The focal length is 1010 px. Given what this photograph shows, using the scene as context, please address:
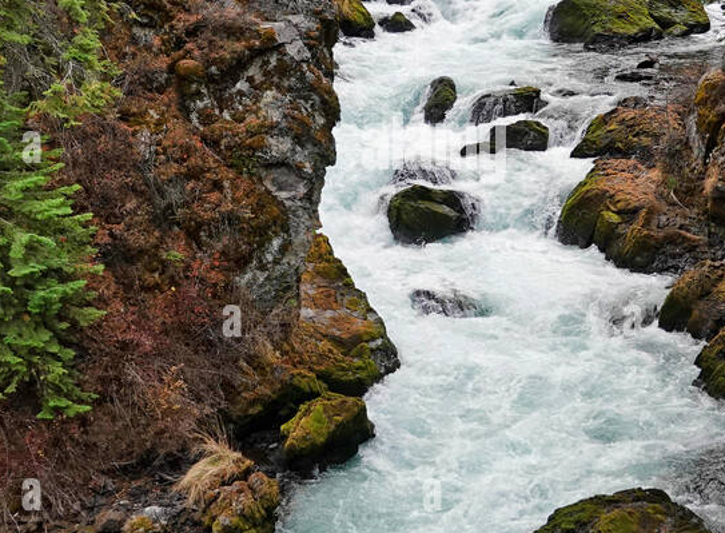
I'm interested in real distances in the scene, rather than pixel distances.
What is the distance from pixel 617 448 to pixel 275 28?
29.6 feet

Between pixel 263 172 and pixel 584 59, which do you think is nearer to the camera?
pixel 263 172

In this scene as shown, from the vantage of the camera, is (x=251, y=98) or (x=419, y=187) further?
(x=419, y=187)

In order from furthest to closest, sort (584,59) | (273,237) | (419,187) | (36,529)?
1. (584,59)
2. (419,187)
3. (273,237)
4. (36,529)

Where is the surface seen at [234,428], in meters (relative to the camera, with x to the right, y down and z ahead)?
(-1.77, 2.26, 14.55)

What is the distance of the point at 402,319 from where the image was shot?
60.2 feet

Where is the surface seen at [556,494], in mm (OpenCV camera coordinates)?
(2607, 3041, 13545)

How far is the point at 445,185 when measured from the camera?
21.7 meters

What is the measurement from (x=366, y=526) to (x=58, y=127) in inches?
270

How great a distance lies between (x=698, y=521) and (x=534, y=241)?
9.38m

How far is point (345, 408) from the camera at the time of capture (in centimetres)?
1485

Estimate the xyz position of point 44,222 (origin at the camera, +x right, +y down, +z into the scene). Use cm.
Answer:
(-382, -55, 1253)

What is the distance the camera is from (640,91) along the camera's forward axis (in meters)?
23.5

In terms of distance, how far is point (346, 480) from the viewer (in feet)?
46.9

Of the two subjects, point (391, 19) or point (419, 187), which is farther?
point (391, 19)

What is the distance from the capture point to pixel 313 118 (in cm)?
1754

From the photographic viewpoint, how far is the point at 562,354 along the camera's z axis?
17.3 metres

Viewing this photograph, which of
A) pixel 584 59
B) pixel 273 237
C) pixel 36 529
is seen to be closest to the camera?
pixel 36 529

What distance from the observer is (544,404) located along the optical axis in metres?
15.9

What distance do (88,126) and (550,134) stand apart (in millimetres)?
11472

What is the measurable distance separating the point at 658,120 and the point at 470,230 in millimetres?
4989

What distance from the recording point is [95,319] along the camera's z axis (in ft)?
43.4

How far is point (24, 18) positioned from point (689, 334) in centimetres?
1185
